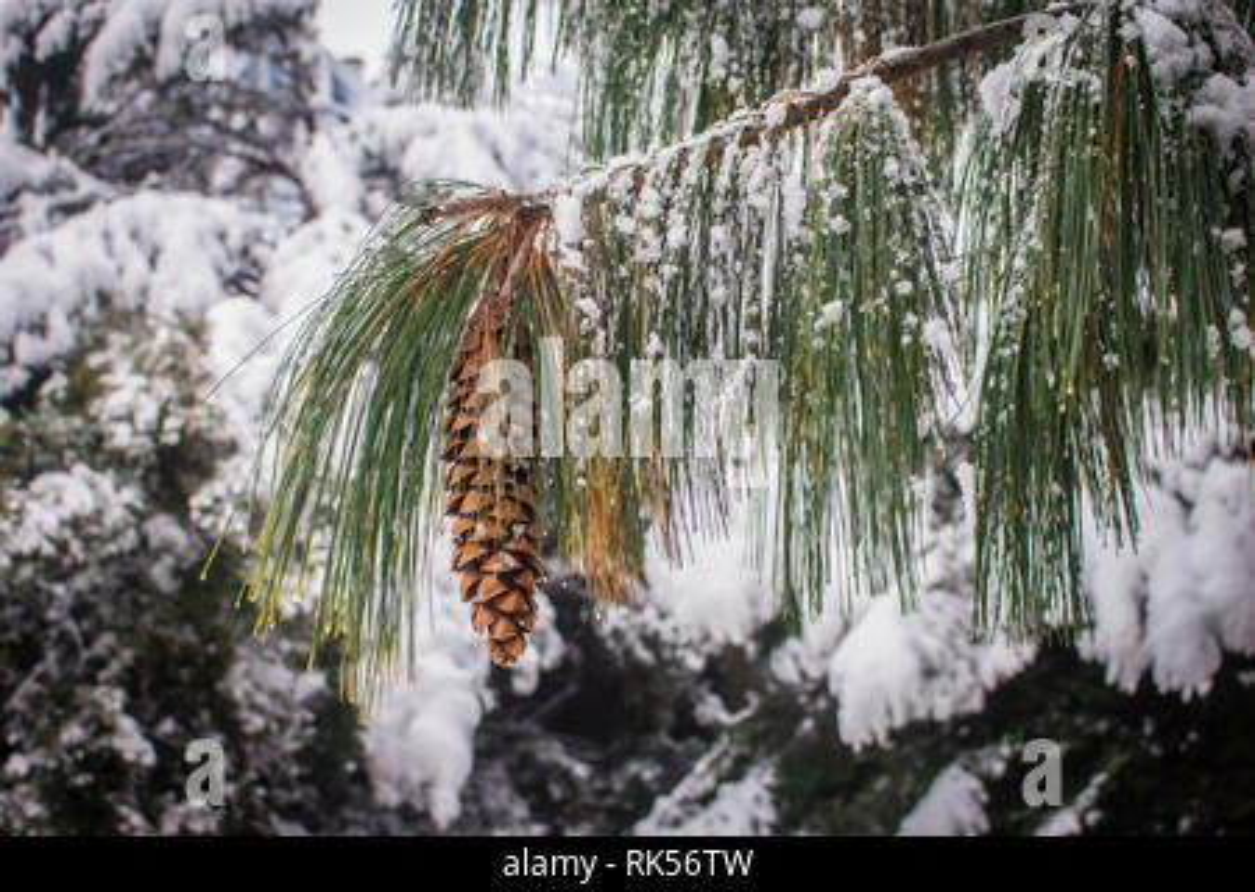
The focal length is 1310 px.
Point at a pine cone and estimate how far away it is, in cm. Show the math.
Location: (489, 503)
Endpoints: (472, 316), (508, 664)
Apparent size = sqrt((508 - 472)^2 + (664 - 316)^2) = 350 px
True size ≈ 15.0 cm
Depth = focal length * true size / apparent size = 1310 * 15.0 / 350 = 56.1 cm
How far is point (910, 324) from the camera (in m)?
0.535
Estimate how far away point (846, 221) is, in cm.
55.0
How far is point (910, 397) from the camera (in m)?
0.550
